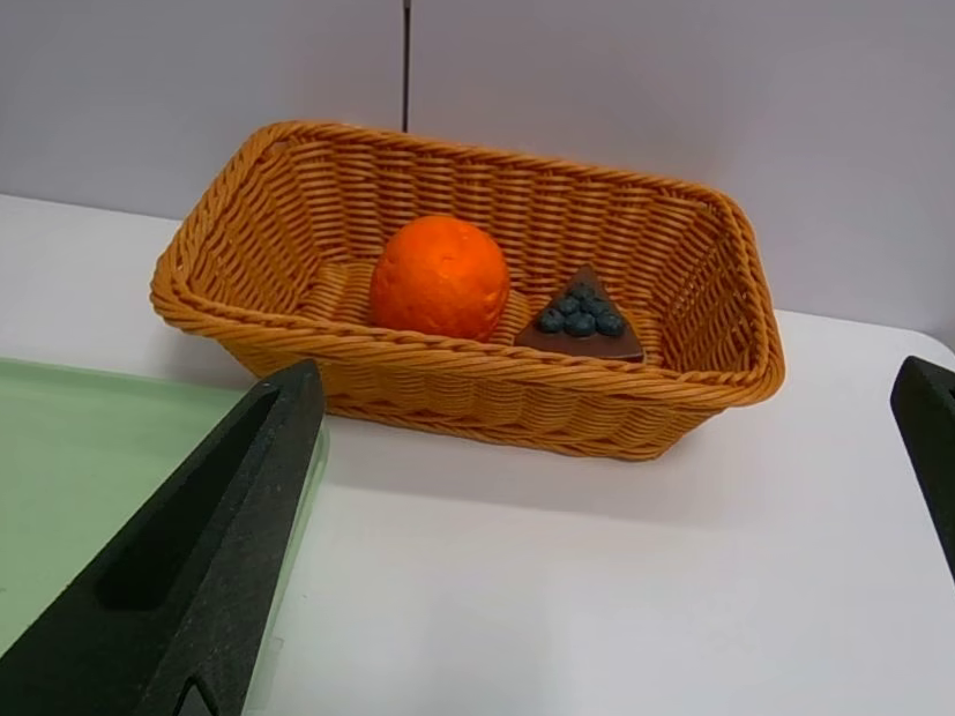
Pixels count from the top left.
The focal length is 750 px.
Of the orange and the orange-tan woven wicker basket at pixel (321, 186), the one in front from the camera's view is the orange.
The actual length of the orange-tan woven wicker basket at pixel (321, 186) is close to 11.7 in.
